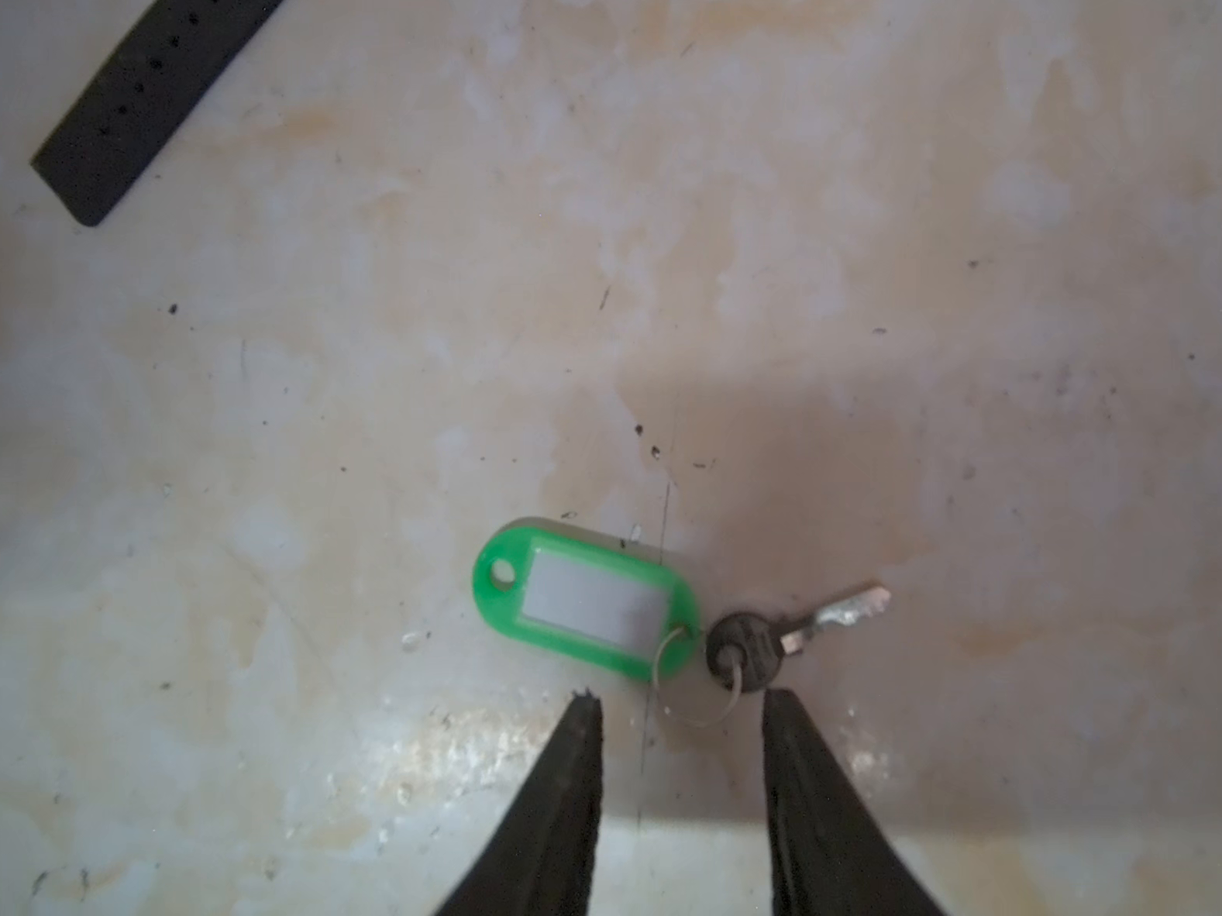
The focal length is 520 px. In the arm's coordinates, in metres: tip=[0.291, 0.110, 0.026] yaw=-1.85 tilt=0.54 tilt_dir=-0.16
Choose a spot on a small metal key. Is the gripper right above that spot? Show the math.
Small metal key: pixel (752, 639)
Spot straight below the gripper: (680, 702)
Error right in the picture ≈ 0.014 m
Error up in the picture ≈ 0.012 m
Picture right, in the arm's axes = (cos(yaw), sin(yaw)) = (cos(-1.85), sin(-1.85)) = (-0.276, -0.961)
Picture up, in the arm's axes = (-sin(yaw), cos(yaw)) = (0.961, -0.276)
Move = error right × picture right + error up × picture up = 0.014 × (-0.276, -0.961) + 0.012 × (0.961, -0.276) = (0.008, -0.017) m
New position = tip + move = (0.291, 0.110) + (0.008, -0.017) = (0.299, 0.093) m
Length of the move = √(0.008² + (-0.017)²) = 0.019 m
Lined up (within 0.02 m)? 0.019 < 0.02, so yes
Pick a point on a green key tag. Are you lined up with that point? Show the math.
Green key tag: pixel (566, 594)
Spot straight below the gripper: (680, 702)
Error right in the picture ≈ -0.025 m
Error up in the picture ≈ 0.021 m
Picture right, in the arm's axes = (cos(yaw), sin(yaw)) = (cos(-1.85), sin(-1.85)) = (-0.276, -0.961)
Picture up, in the arm's axes = (-sin(yaw), cos(yaw)) = (0.961, -0.276)
Move = error right × picture right + error up × picture up = -0.025 × (-0.276, -0.961) + 0.021 × (0.961, -0.276) = (0.027, 0.018) m
New position = tip + move = (0.291, 0.110) + (0.027, 0.018) = (0.318, 0.128) m
Length of the move = √(0.027² + 0.018²) = 0.032 m
Lined up (within 0.02 m)? 0.032 ≥ 0.02, so no
